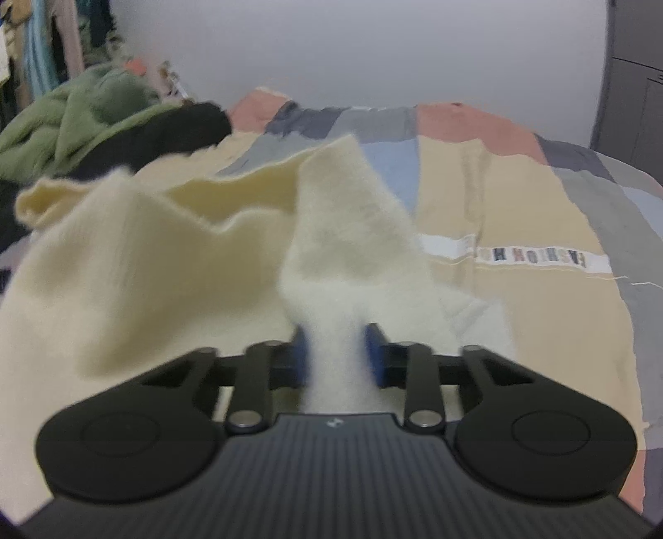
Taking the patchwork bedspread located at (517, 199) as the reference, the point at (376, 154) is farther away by 12 centimeters.
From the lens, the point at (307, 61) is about 134 centimeters away.
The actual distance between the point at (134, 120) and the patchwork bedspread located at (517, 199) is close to 68 centimeters.
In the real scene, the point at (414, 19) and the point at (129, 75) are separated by 120 centimeters, point to point.
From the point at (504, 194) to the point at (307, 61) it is 140 centimeters.
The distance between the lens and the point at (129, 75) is 53 centimeters.
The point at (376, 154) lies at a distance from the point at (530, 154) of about 25 centimeters.
